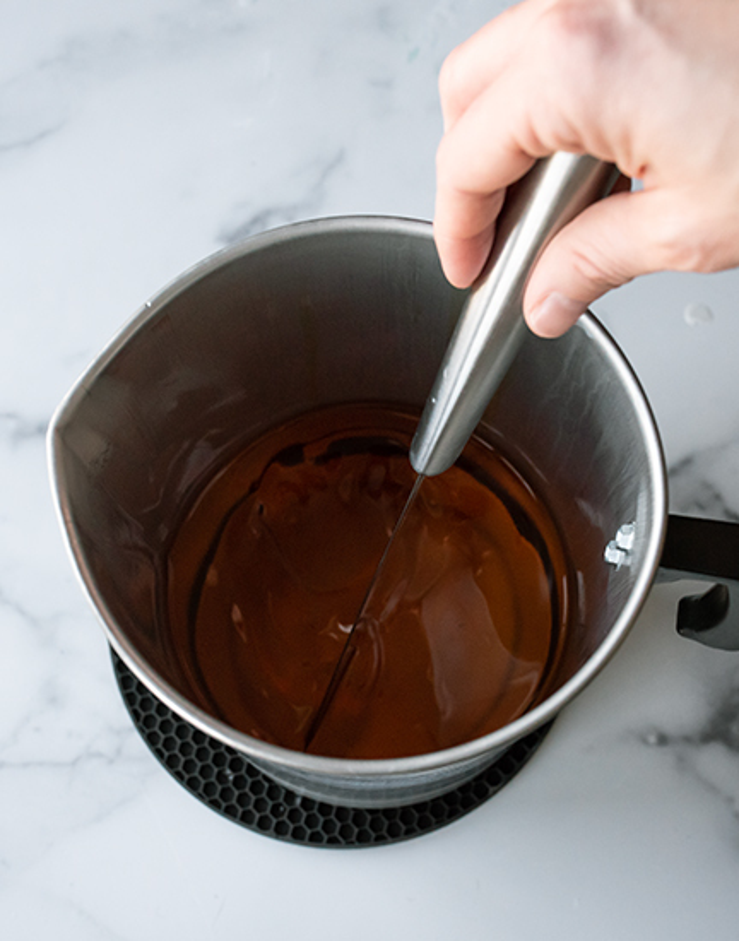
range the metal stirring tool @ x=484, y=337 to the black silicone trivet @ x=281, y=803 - 0.20 metres
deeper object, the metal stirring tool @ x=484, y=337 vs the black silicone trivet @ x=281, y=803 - The black silicone trivet
